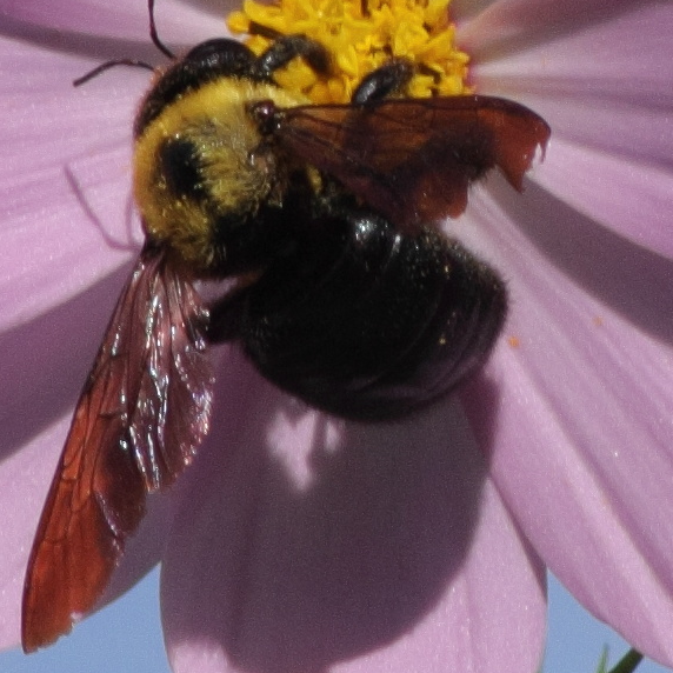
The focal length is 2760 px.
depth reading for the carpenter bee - 12.2 centimetres
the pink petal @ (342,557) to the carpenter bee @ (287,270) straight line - 2.6 centimetres
